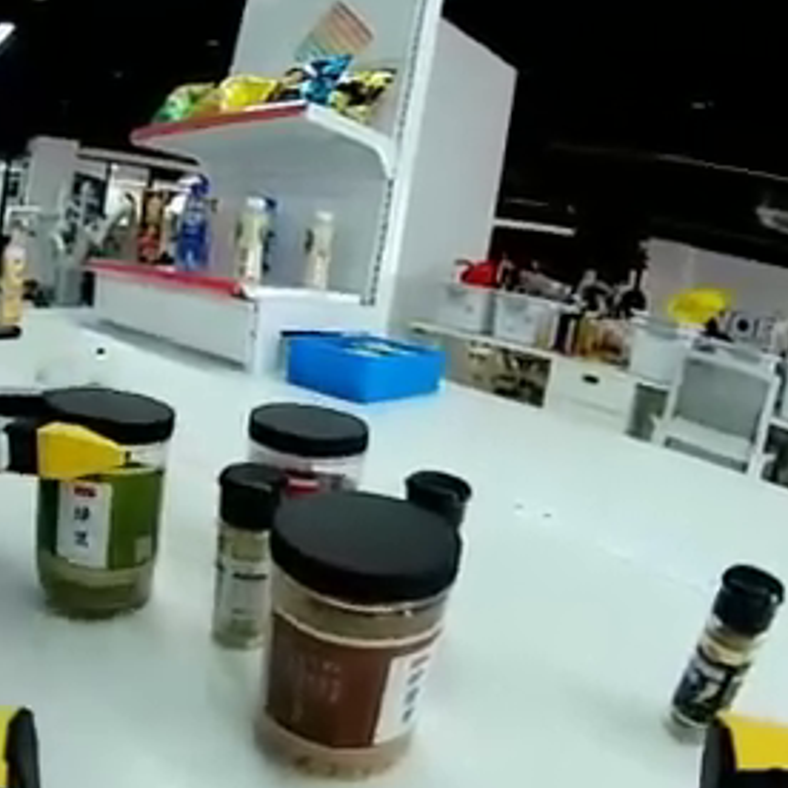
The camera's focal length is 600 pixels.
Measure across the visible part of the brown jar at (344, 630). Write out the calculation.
True span ≈ 7.1 cm
Edge pixels: (271, 626), (437, 636)
Apparent span = √((437 − 271)² + (636 − 626)²) = 166 px
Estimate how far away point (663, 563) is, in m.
0.556
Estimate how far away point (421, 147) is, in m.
2.960
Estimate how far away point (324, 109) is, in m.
1.060
